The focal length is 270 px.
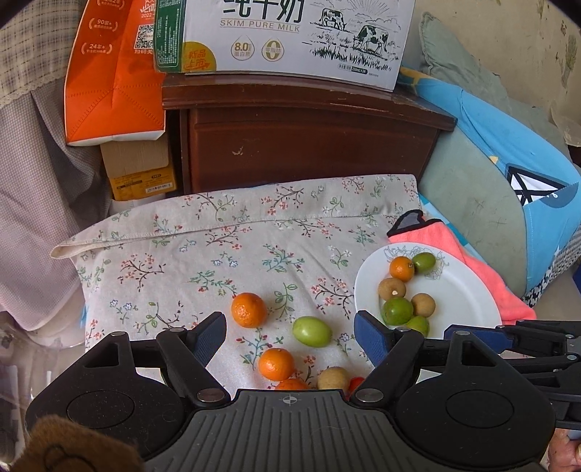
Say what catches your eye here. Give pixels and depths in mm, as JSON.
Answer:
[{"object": "dark wooden cabinet", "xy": [309, 145], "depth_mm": 364}, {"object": "orange bag", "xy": [109, 73], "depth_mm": 271}, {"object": "brown fruit", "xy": [332, 378], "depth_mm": 201}, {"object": "white plate", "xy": [468, 291], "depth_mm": 300}, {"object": "milk carton box", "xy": [291, 36], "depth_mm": 280}, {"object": "floral cloth", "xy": [218, 254], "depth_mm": 308}]

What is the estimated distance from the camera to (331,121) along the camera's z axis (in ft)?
1.134

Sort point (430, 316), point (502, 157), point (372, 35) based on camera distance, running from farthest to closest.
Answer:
point (502, 157) > point (372, 35) > point (430, 316)

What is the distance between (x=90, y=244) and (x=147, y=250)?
82mm

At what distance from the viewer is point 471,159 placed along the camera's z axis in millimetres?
395

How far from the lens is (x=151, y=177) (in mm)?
446

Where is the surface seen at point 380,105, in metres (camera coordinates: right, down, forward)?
(0.127, -0.209, 0.333)

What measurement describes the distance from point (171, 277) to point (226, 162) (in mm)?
168

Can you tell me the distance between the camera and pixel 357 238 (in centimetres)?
36.5

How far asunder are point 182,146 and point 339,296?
265mm

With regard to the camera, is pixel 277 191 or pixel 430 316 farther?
pixel 277 191

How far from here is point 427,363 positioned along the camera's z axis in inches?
3.31

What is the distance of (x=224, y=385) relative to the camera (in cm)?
20.4

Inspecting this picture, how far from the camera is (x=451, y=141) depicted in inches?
16.87

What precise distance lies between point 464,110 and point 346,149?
26.0cm

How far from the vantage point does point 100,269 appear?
262 millimetres

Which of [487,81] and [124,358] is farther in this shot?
[487,81]

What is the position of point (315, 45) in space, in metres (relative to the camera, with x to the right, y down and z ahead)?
(0.034, -0.287, 0.298)
